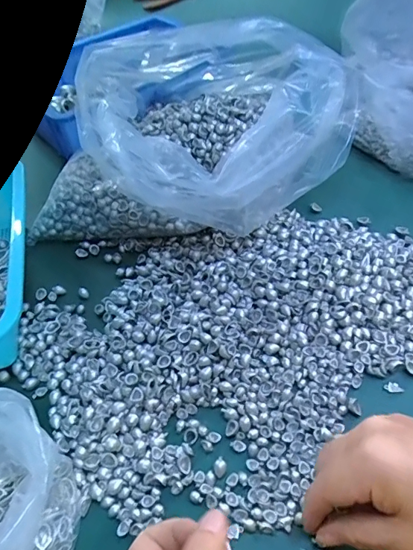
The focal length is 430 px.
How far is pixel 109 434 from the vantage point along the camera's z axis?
31.9 cm

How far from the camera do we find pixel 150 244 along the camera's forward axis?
468 mm

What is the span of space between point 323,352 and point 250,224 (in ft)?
0.523

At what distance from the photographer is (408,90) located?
1.776ft

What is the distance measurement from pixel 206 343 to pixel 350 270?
0.501ft

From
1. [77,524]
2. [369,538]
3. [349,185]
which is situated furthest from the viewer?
[349,185]

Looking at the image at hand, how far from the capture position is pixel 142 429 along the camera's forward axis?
324 millimetres

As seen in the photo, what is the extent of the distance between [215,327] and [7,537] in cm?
20.7

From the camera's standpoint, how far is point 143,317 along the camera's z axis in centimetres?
38.8

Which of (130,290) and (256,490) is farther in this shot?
(130,290)

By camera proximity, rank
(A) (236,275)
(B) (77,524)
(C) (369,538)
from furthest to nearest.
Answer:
1. (A) (236,275)
2. (B) (77,524)
3. (C) (369,538)

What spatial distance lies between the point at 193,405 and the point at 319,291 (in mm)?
154

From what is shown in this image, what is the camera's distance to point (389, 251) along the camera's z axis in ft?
1.381

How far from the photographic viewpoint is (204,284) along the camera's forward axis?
411mm

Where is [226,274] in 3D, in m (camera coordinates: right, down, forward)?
(0.019, 0.000, 0.420)

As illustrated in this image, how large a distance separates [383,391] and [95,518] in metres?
0.235

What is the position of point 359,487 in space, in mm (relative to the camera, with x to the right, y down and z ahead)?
(82, 114, 228)

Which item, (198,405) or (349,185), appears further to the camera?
(349,185)

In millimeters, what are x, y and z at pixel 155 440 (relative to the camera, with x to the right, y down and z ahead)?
(-38, 125, 320)

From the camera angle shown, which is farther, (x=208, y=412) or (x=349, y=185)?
(x=349, y=185)

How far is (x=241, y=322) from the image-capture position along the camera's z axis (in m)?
0.379

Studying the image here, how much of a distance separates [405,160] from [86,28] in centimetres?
72.9

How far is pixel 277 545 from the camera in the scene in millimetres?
275
